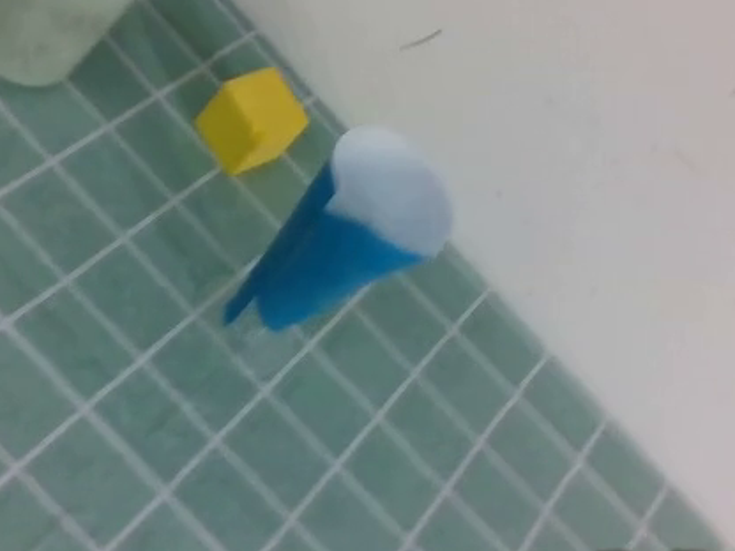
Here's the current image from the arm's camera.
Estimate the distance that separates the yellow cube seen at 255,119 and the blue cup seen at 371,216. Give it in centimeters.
14.7 cm

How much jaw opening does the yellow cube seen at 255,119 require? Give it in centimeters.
5.1 cm

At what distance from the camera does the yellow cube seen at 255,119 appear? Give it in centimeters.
53.9 cm

